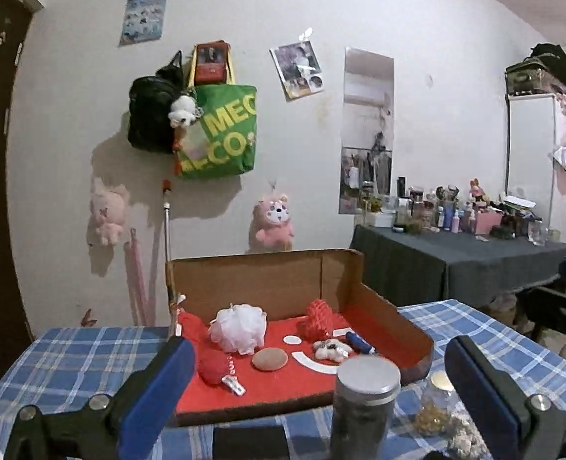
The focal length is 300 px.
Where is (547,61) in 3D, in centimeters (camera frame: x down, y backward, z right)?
(-128.2, -128.3, 181.5)

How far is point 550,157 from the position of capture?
1.31 m

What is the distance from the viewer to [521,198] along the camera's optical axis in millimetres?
1582

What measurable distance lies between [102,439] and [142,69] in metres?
1.49

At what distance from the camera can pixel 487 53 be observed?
5.045 feet

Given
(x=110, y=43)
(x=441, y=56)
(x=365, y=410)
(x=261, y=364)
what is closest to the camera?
(x=365, y=410)

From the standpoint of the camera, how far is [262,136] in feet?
4.41

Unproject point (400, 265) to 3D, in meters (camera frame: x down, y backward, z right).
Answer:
(0.139, -1.128, 0.460)

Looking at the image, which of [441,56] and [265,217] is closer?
[265,217]

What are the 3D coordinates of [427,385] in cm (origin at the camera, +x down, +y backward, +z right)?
(17.5, -28.1, 15.9)

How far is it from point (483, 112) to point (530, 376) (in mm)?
1897

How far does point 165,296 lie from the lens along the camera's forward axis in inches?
53.74

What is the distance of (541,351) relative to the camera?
1.201 feet

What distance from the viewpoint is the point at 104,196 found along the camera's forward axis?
1174 mm

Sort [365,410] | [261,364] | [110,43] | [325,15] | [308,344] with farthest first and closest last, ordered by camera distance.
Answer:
[325,15]
[110,43]
[308,344]
[261,364]
[365,410]

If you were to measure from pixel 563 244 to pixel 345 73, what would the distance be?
1564 mm

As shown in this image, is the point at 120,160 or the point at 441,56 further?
the point at 441,56

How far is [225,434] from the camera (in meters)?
0.23

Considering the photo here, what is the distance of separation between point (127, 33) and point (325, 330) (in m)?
1.51

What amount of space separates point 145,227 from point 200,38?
0.91m

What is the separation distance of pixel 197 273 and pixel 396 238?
0.94 meters

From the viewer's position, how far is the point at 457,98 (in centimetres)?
154.0

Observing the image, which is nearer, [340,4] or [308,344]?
[308,344]
